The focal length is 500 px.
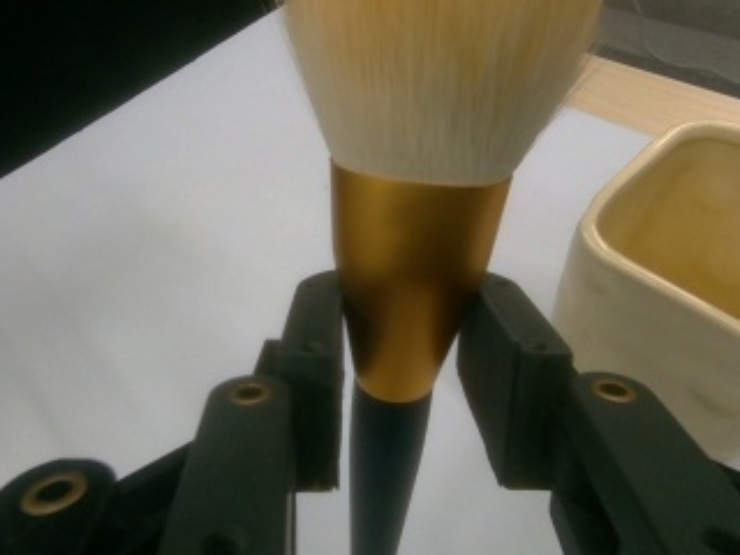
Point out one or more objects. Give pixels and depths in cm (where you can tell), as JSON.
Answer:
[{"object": "makeup brush", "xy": [412, 287], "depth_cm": 7.6}, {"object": "cup", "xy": [722, 301]}]

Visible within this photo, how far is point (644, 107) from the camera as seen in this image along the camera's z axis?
38.2 cm

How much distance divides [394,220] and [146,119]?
0.43m

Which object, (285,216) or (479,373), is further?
(285,216)

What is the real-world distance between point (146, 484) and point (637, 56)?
65.67 inches

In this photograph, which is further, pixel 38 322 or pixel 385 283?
pixel 38 322

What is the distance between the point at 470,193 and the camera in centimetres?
7.2

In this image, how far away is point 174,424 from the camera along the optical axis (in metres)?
0.26

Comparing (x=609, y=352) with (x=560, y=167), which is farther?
(x=560, y=167)

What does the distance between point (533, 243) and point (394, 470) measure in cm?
22.7

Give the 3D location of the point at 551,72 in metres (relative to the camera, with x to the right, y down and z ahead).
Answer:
(0.024, -0.028, 0.068)

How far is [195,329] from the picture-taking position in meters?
0.30

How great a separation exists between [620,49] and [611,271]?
1.56m

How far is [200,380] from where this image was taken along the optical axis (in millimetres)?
277

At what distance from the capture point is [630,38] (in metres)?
1.45

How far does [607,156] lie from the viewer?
332mm

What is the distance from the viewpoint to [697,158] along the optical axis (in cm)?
19.0

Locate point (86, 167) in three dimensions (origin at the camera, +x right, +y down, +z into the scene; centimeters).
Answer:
(-23.2, -9.0, 40.4)
